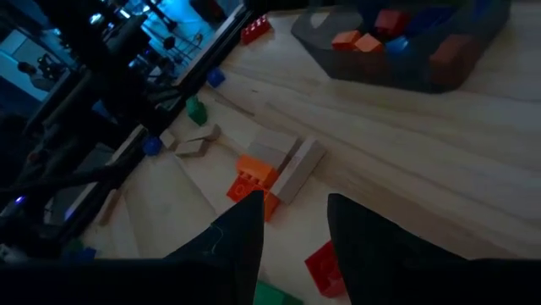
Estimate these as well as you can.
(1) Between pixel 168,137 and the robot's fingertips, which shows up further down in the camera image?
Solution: The robot's fingertips are further down in the camera image.
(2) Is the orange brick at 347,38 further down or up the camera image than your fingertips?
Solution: In the camera image, the orange brick at 347,38 appears further up.
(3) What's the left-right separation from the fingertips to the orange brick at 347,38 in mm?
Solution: To line the gripper up with the orange brick at 347,38, it needs to move 82 mm to the right.
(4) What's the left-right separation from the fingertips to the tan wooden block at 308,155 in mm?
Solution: To line the gripper up with the tan wooden block at 308,155, it needs to move 29 mm to the right.
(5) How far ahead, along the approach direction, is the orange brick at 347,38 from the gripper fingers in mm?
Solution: In the gripper's forward direction, the gap from the tips to the orange brick at 347,38 measures 278 mm.
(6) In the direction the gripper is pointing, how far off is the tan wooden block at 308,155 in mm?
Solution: The axial distance from the jaws to the tan wooden block at 308,155 is 187 mm.
